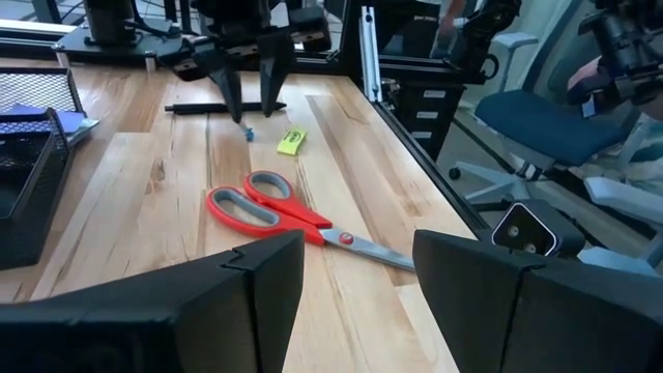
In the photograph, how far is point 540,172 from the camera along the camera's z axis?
1.948 meters

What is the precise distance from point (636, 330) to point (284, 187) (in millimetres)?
267

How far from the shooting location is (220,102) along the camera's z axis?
43.4cm

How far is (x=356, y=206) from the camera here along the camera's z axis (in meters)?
0.302

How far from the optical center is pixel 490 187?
1.764 metres

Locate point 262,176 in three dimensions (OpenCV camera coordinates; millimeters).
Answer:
(-64, -11, 303)

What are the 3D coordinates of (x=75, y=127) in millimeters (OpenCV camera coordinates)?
(-241, -57, 309)

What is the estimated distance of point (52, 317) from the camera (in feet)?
0.123

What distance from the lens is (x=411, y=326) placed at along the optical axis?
0.214 metres

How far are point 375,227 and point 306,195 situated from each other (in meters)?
0.070

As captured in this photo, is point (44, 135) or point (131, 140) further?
point (131, 140)

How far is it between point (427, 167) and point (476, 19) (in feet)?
1.243

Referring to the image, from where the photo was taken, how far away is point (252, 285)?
64mm

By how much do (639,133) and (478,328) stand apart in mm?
1873

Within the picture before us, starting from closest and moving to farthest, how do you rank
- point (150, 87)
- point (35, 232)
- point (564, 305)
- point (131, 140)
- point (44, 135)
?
point (564, 305) < point (35, 232) < point (44, 135) < point (131, 140) < point (150, 87)

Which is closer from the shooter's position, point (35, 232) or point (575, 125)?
point (35, 232)

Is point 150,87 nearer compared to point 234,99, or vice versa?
point 234,99

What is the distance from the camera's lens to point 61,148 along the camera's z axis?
26.8 centimetres

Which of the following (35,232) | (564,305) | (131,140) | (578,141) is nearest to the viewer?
(564,305)

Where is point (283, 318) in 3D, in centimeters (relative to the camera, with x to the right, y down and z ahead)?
(-1.3, 3.3, 8.5)

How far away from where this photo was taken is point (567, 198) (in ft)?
6.326

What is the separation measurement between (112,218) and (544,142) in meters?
1.583

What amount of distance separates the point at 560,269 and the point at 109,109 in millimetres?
449
